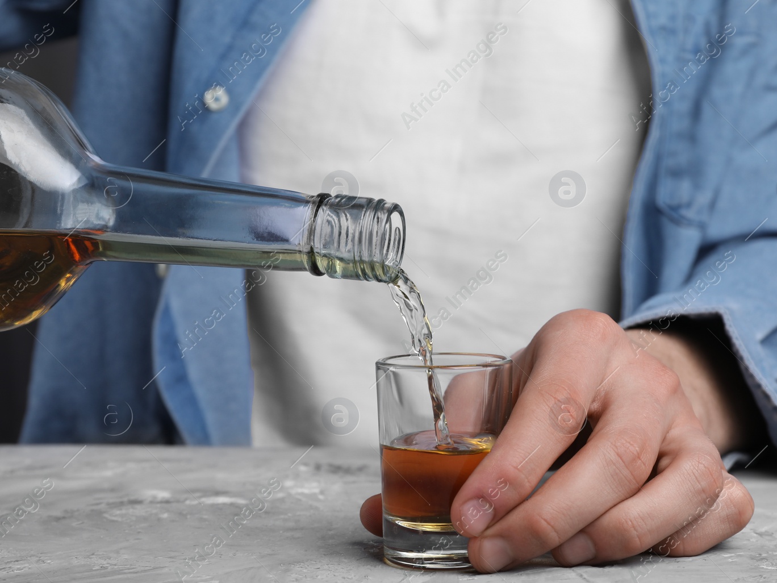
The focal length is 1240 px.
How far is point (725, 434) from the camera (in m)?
0.57
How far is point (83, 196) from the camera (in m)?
0.42
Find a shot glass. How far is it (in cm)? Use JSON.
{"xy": [431, 459], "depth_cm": 41.1}
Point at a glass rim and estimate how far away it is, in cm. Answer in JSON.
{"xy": [419, 365], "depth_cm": 41.7}
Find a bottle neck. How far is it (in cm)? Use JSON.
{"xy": [234, 225], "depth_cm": 40.7}
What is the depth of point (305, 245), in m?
0.41
